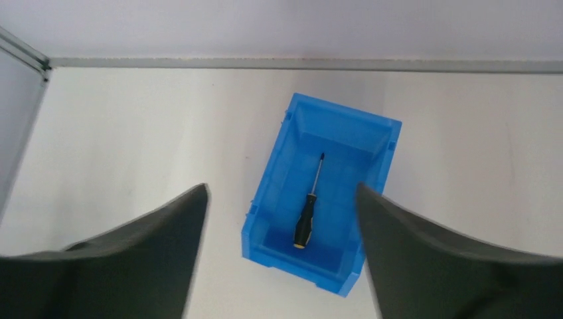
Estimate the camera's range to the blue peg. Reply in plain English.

I don't see any blue peg in this image.

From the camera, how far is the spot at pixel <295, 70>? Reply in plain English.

Around 0.55m.

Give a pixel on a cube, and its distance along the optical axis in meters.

This photo doesn't show any cube.

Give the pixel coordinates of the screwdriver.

<308, 212>

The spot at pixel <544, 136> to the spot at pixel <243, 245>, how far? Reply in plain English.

Just about 0.50m.

